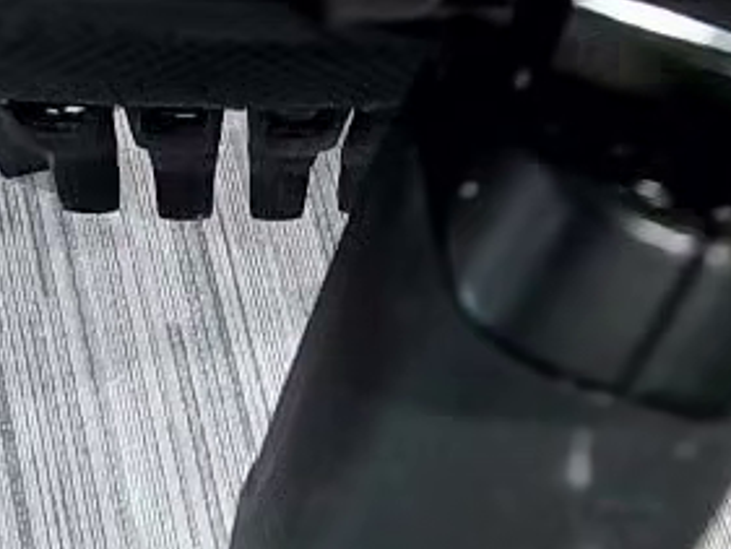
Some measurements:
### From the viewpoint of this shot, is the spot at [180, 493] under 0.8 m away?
yes

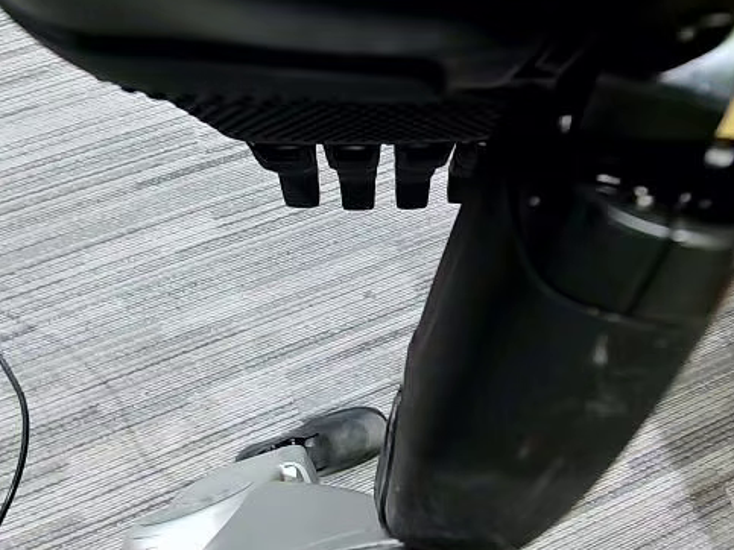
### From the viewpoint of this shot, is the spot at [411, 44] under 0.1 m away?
yes

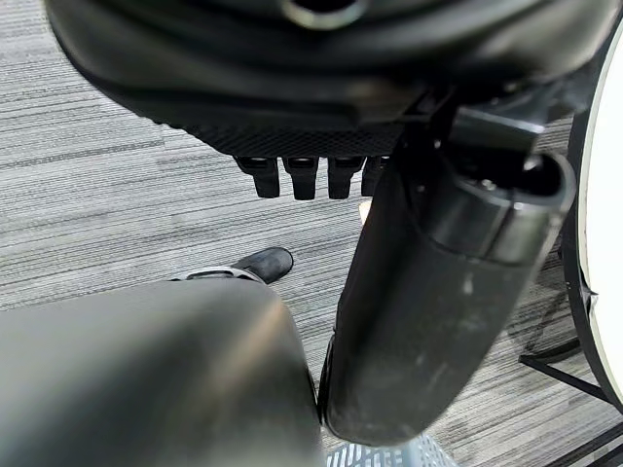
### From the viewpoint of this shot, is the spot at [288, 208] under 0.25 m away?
no

